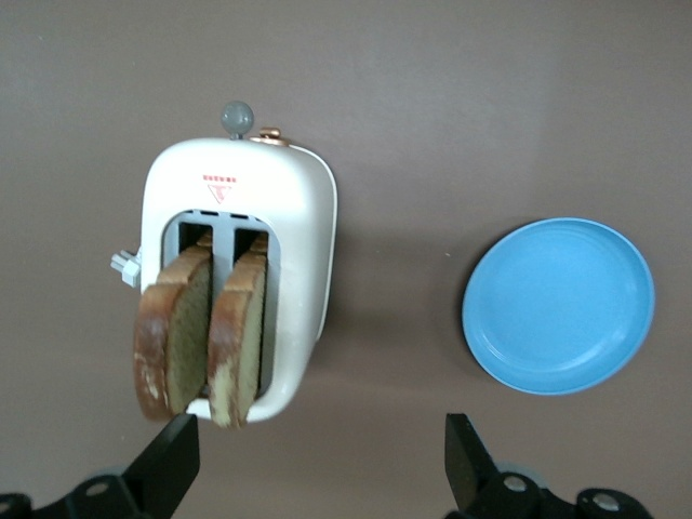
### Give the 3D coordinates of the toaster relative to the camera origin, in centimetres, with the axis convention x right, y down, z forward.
(-7.7, -5.3, 29.3)

